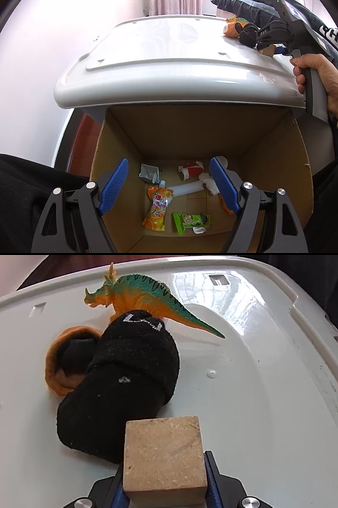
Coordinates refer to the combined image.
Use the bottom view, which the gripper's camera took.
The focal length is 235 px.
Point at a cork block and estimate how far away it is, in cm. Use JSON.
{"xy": [164, 461], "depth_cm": 9.4}
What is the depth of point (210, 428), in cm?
14.3
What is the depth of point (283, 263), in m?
0.272
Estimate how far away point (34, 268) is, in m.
1.108
